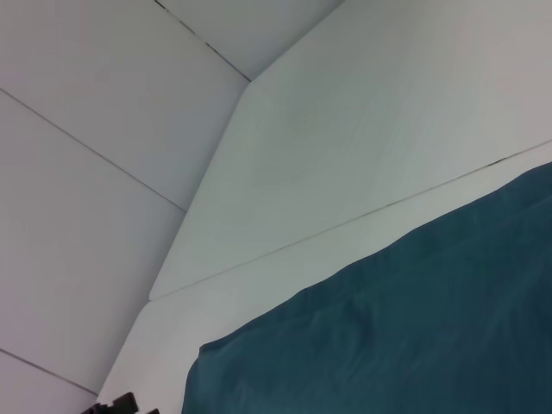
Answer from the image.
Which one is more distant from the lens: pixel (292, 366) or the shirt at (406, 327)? Pixel (292, 366), by depth.
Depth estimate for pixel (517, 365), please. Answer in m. Around 0.312m.
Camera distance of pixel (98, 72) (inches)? The depth is 40.0in.
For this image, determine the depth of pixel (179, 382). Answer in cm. Pixel (179, 382) sits about 65.3cm away.
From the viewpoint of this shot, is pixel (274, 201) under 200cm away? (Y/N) Y
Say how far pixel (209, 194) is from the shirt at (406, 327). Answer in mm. Looks like 657mm.
